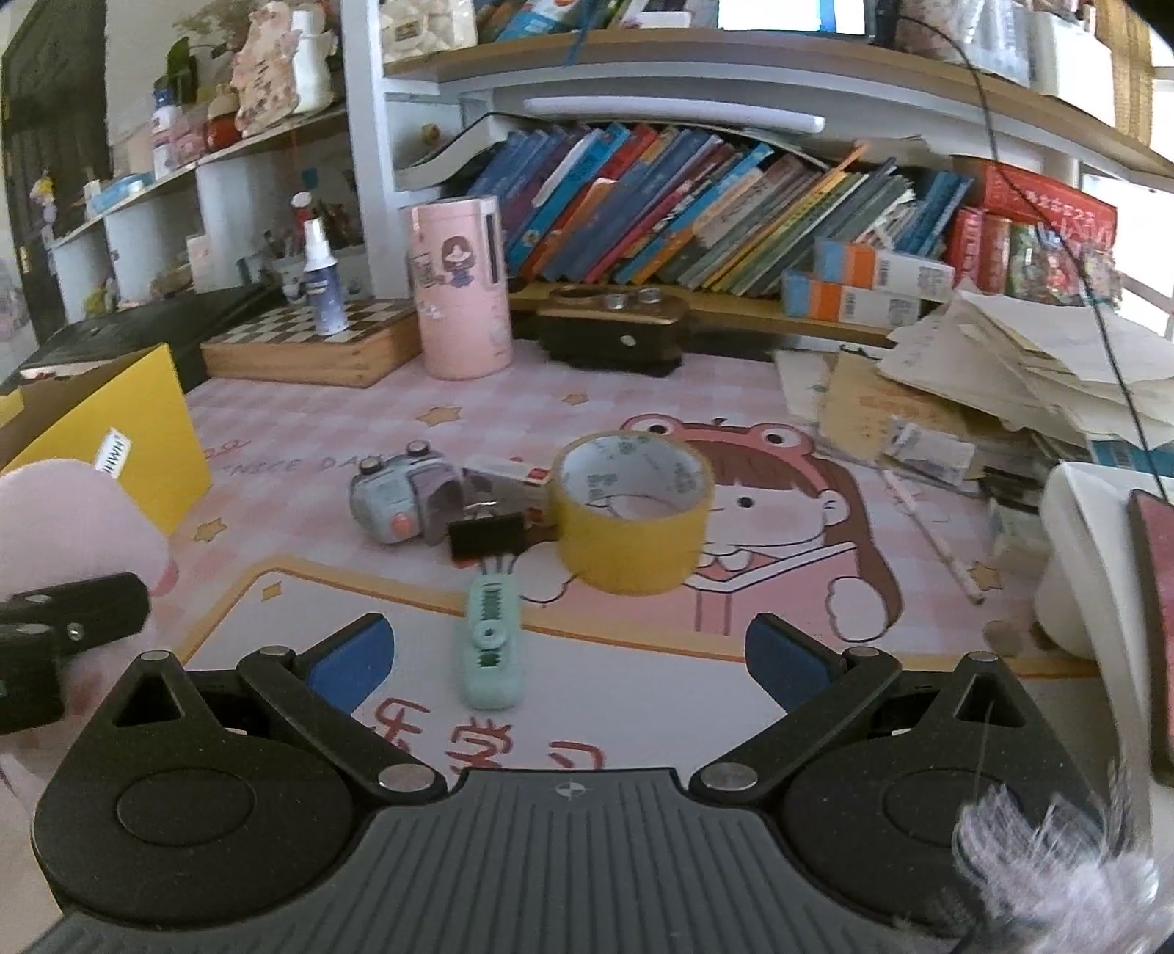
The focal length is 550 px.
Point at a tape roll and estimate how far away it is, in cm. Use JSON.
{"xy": [633, 498], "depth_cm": 32.6}
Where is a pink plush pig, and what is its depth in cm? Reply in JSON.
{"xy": [95, 525], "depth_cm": 11.9}
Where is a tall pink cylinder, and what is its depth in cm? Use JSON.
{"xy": [454, 256], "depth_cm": 42.5}
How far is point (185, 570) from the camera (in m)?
0.281
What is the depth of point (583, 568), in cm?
26.6
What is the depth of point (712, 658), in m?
0.225
